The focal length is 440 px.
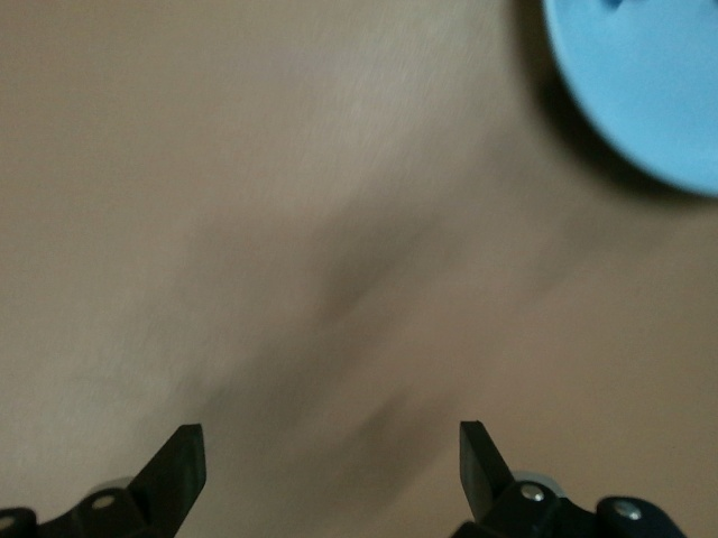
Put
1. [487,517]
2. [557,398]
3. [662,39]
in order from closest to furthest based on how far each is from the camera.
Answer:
1. [487,517]
2. [662,39]
3. [557,398]

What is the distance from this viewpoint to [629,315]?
226 millimetres

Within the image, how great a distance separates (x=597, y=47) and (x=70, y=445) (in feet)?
1.074

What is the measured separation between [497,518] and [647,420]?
196mm

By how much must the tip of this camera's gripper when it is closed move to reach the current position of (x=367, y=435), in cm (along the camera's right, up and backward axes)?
(1.4, -2.9, -7.0)

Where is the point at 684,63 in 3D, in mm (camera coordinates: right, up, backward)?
(149, 96, -198)

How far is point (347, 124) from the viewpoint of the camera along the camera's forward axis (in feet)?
0.667

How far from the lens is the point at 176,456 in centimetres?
12.7

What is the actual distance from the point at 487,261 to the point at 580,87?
0.086 m

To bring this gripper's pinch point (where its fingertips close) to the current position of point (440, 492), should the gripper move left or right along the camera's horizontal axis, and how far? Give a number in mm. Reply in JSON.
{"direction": "right", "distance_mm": 55}

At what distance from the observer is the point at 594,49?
0.193 metres

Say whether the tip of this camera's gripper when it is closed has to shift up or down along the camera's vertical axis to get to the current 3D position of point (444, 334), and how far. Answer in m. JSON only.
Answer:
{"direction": "up", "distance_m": 0.027}

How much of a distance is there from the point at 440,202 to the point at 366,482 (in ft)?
0.517

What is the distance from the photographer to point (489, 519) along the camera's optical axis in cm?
9.2

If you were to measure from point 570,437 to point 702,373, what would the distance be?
79 millimetres

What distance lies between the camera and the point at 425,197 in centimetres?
21.1

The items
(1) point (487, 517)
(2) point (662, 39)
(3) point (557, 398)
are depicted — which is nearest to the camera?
(1) point (487, 517)

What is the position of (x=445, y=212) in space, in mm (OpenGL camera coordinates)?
(41, 29, -213)

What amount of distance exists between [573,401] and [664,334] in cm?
6.0

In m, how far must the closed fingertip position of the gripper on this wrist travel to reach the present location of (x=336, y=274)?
0.079

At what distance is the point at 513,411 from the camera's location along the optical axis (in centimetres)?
23.4

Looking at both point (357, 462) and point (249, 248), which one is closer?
point (249, 248)

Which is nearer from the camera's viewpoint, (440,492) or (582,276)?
(582,276)

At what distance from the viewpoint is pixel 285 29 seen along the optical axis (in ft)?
0.639

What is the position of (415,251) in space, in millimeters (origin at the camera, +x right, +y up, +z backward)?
(27, 10, -216)

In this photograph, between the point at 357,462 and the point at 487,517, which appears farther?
the point at 357,462

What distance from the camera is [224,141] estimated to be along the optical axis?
0.203 meters
